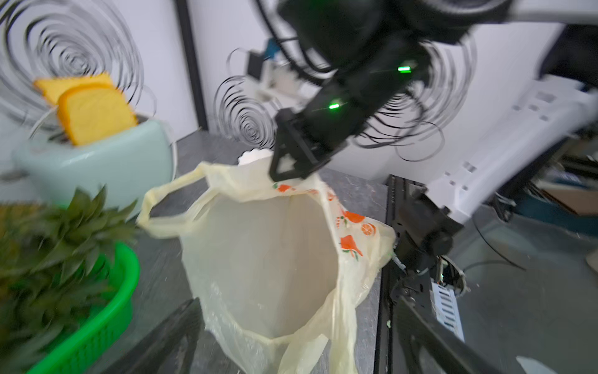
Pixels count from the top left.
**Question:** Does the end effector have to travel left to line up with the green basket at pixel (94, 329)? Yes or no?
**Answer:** Yes

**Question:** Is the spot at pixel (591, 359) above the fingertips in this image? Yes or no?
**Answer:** No.

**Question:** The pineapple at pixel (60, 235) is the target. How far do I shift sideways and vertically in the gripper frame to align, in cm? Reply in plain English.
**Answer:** The sideways and vertical offset from the gripper's axis to the pineapple at pixel (60, 235) is 27.7 centimetres to the left and 6.8 centimetres down.

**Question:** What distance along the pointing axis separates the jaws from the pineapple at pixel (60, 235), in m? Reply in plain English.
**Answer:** Ignoring sideways offset, the pineapple at pixel (60, 235) is ahead of the fingertips along the tool axis by 0.132 metres.

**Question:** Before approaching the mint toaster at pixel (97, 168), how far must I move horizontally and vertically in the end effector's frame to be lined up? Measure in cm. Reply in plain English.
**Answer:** To line the gripper up with the mint toaster at pixel (97, 168) in its own frame, it should move 34.4 centimetres to the left and 4.5 centimetres down.

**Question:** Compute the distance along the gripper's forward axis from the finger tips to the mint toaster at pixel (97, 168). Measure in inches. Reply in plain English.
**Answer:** Only counting the approach direction, the mint toaster at pixel (97, 168) is forward of the fingertip plane by 10.8 inches.

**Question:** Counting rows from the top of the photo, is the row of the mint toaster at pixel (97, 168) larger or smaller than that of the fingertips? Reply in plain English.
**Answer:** The row number is smaller for the mint toaster at pixel (97, 168).

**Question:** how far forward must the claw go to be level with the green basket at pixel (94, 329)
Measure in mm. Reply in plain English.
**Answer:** Measured along the approach axis, the fingertips are short of the green basket at pixel (94, 329) by 72 millimetres.

